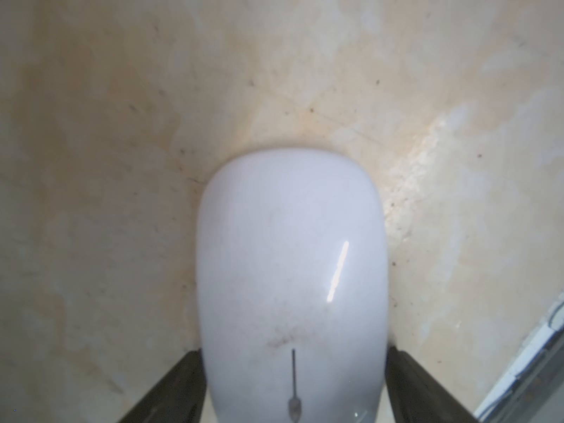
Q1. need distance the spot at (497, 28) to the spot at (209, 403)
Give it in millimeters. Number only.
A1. 152

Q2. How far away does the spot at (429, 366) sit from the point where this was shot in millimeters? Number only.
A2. 89

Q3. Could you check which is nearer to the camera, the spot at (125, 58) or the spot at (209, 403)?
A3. spot at (125, 58)

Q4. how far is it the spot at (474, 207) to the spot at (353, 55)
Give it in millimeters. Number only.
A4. 60

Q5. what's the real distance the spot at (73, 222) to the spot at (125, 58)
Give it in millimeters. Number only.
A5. 51

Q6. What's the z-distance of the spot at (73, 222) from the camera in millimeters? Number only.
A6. 79

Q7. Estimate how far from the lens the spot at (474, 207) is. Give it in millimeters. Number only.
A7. 76

